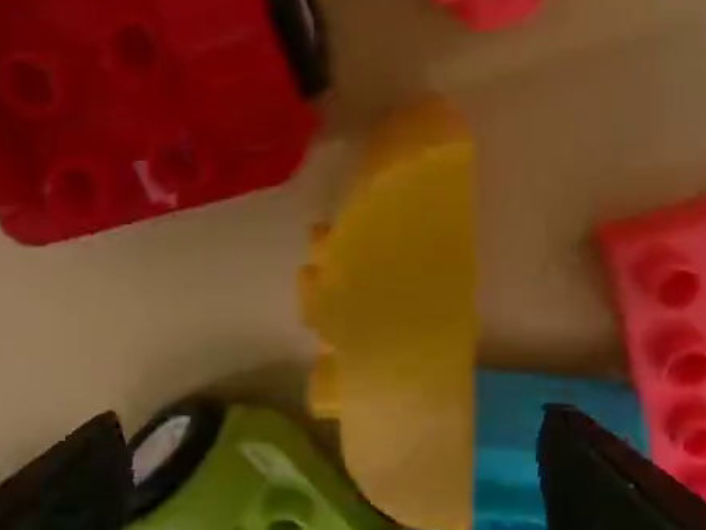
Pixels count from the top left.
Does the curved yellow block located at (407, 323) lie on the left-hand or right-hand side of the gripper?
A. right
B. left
A
